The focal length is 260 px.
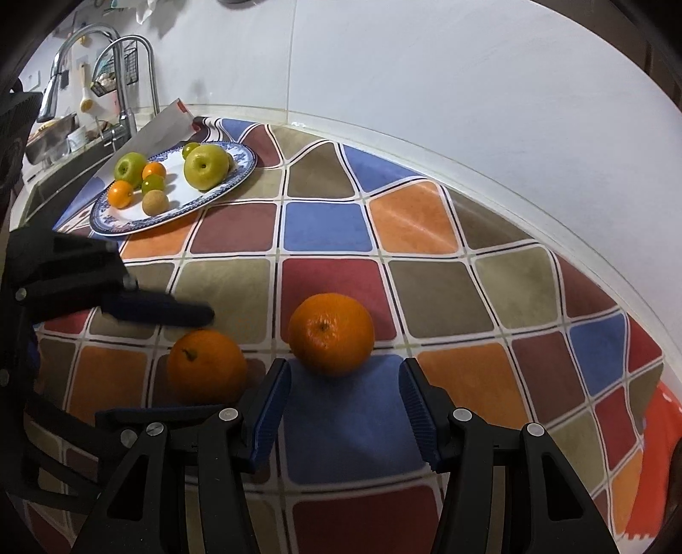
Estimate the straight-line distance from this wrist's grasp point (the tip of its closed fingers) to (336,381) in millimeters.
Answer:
13

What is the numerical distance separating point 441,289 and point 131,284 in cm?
19.4

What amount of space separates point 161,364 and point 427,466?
0.16m

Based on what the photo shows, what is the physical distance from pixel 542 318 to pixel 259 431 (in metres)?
0.22

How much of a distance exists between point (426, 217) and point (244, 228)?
0.15 metres

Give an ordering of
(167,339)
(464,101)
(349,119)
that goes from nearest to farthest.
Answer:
1. (167,339)
2. (464,101)
3. (349,119)

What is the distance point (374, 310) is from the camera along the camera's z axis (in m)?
0.17

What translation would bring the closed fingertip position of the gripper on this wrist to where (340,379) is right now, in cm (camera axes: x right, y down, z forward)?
(-0.3, 1.0, 0.6)

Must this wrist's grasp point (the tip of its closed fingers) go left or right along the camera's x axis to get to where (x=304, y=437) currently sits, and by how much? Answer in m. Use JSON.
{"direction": "left", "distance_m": 0.021}

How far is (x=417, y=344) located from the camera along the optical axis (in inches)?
6.06

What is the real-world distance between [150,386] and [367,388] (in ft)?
0.41

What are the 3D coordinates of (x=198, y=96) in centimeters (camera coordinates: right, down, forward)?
(-26.8, -36.0, 32.2)

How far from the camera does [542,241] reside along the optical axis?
17.3cm

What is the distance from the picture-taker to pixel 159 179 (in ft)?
0.71

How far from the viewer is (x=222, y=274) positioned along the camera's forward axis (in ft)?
0.56

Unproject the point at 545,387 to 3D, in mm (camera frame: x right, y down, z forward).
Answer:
(144, 67, 139)

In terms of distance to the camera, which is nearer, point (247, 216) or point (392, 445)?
point (392, 445)

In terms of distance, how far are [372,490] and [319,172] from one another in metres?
0.27

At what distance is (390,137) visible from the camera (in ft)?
0.74

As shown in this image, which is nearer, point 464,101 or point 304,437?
point 304,437

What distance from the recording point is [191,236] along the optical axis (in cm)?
19.1

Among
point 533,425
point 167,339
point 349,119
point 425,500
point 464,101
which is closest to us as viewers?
point 533,425

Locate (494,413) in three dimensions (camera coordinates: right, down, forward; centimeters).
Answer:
(8.9, 7.2, 12.8)

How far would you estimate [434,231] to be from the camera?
0.21m

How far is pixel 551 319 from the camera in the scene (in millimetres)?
173

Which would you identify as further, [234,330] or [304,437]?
[234,330]

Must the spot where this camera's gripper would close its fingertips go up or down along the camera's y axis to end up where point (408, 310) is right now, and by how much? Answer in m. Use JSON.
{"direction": "up", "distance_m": 0.025}
